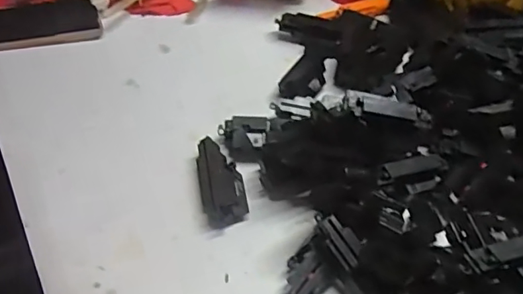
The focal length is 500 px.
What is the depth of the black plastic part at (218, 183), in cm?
52.9
